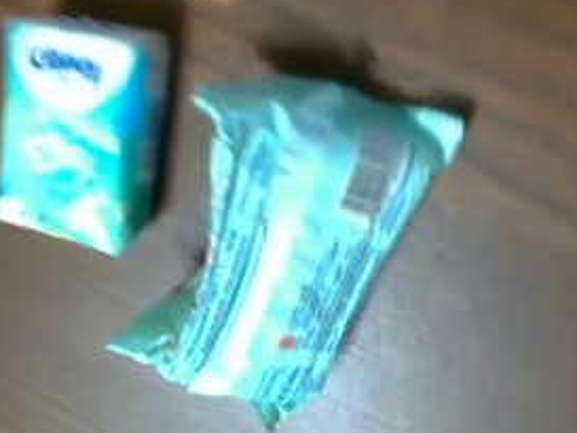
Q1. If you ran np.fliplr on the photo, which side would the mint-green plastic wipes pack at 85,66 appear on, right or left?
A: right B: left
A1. A

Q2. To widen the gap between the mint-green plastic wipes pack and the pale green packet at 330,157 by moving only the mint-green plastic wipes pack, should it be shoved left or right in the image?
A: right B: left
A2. B

